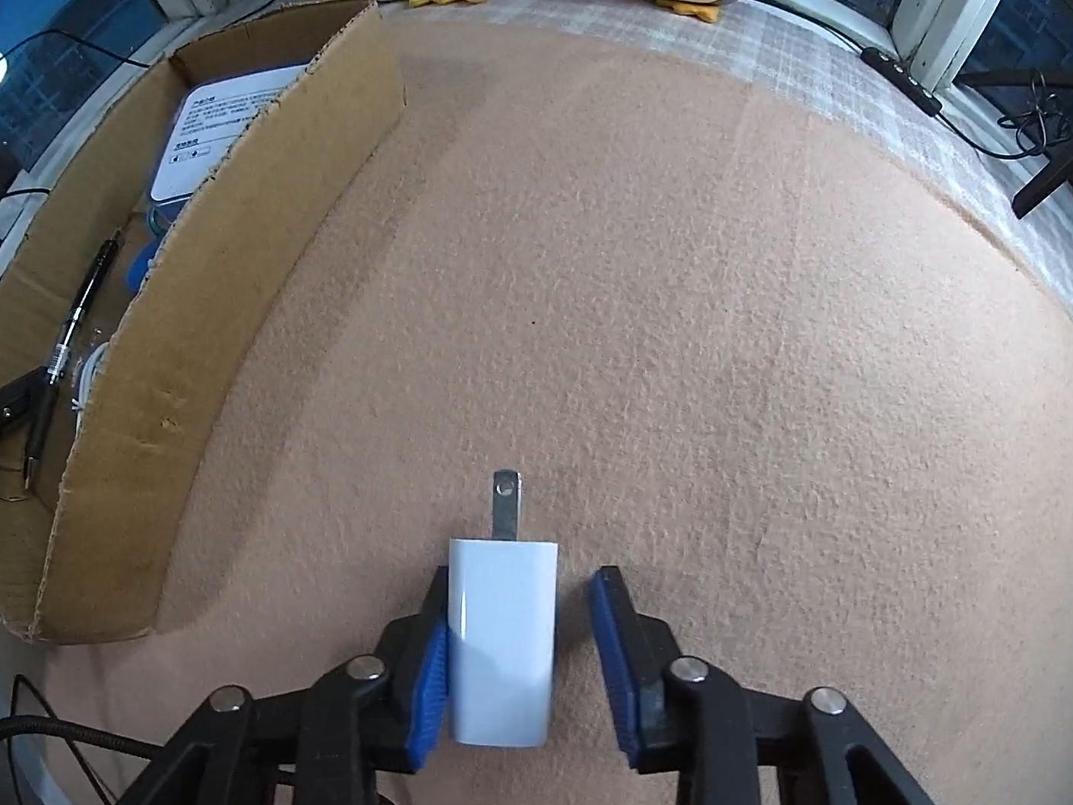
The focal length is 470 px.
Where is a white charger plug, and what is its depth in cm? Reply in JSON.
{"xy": [500, 578], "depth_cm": 9.9}
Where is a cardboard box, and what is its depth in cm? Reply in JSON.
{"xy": [166, 379], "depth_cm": 11.0}
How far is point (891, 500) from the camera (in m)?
0.125
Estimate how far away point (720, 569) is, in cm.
12.6
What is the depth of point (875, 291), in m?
0.138
